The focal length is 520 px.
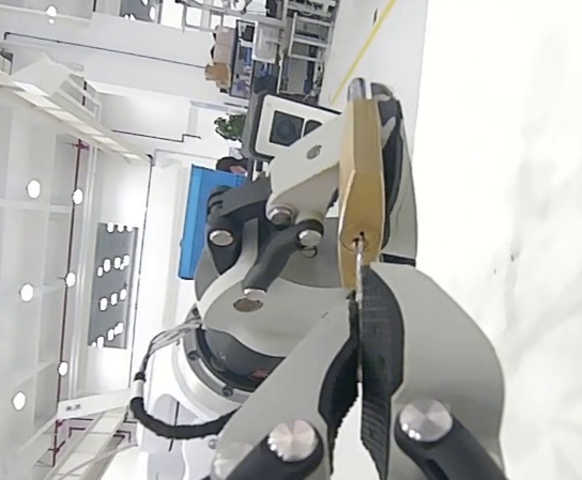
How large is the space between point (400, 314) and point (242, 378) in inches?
6.45

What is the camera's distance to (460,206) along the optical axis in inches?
15.62

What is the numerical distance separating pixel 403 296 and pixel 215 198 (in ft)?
0.341

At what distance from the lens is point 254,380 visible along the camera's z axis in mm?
253

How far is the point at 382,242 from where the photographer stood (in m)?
0.159

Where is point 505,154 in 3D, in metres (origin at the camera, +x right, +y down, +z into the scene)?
(0.143, -0.057, 0.332)

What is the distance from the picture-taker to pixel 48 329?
593.9cm

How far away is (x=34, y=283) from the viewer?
574.4 cm

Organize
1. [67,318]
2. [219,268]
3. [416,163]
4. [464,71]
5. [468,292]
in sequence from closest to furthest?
[219,268] → [468,292] → [464,71] → [416,163] → [67,318]

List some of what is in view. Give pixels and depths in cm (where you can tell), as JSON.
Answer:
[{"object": "key", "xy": [354, 254]}, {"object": "lock", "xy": [361, 175], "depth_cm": 14.0}]

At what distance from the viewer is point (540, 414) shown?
257 millimetres

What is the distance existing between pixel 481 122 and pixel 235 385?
26.2 centimetres

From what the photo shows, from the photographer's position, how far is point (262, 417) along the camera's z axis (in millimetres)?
94

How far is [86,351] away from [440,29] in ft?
20.459

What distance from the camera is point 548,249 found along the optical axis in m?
0.269

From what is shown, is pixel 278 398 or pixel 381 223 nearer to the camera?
pixel 278 398

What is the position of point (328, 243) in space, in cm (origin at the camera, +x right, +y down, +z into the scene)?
(1.6, 0.1, 19.6)

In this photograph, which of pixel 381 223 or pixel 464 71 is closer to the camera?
pixel 381 223
